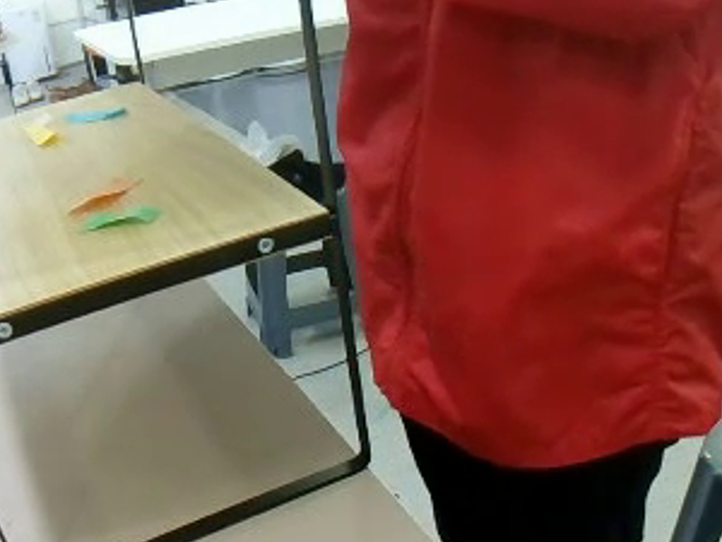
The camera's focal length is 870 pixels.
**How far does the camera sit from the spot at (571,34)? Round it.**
47 cm

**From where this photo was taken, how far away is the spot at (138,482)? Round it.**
51 cm

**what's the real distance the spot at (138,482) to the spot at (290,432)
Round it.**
10 cm

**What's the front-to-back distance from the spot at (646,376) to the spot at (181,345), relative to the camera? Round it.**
10 cm

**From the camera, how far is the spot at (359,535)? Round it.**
45 cm

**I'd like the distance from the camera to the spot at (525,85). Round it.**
49 cm

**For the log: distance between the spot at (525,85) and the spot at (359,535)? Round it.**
27 cm

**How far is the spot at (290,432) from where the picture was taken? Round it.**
54 cm

